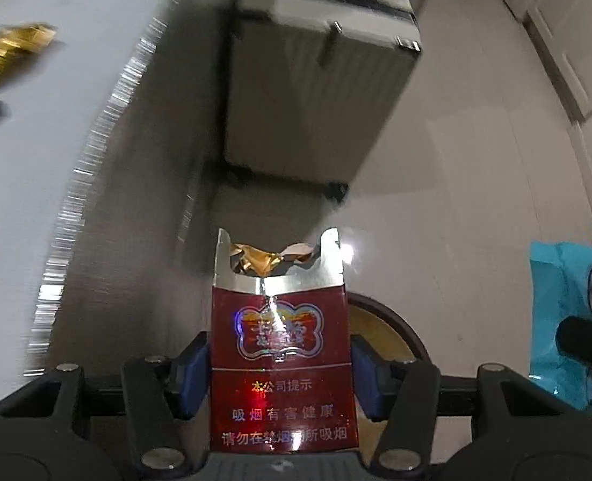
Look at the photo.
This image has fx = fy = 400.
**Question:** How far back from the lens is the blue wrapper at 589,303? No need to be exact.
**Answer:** 6 in

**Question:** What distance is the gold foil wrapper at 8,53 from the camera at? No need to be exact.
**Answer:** 8 in

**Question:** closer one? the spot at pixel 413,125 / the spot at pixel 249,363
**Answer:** the spot at pixel 249,363

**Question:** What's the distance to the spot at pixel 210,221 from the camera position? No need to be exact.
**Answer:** 39 in

